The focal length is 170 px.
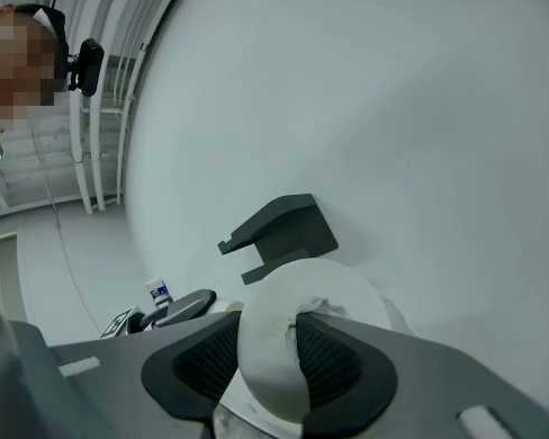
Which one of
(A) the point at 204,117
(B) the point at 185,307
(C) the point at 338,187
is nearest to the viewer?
(B) the point at 185,307

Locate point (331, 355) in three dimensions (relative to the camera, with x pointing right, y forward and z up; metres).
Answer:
(0.026, 0.063, -0.062)

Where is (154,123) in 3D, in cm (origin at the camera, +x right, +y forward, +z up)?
(-55.1, 62.8, 45.1)

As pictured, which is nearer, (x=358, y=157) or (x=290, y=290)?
(x=290, y=290)

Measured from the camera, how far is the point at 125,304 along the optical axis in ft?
4.077

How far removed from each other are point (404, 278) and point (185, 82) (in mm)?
737

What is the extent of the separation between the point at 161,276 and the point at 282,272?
45.82 inches

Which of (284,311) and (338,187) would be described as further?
(338,187)

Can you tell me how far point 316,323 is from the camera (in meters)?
0.081

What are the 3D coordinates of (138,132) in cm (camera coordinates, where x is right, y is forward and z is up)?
(-84.3, 82.5, 55.4)

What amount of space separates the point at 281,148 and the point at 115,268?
2.076 m

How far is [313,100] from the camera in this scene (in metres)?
0.219

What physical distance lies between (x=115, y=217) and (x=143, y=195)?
4.144 feet

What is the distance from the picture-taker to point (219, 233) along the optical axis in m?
0.433

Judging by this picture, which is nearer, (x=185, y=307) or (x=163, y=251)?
(x=185, y=307)

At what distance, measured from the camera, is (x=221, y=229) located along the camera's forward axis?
425mm

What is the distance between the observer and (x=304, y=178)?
26.1 cm

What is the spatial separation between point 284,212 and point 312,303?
0.116 meters

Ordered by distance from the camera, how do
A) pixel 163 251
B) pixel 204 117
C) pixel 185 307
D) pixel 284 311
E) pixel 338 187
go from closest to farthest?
1. pixel 284 311
2. pixel 185 307
3. pixel 338 187
4. pixel 204 117
5. pixel 163 251

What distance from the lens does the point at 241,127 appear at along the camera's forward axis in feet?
1.032

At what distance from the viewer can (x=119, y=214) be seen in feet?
5.263

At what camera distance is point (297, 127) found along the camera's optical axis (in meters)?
0.246

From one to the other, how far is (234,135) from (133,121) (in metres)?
1.226
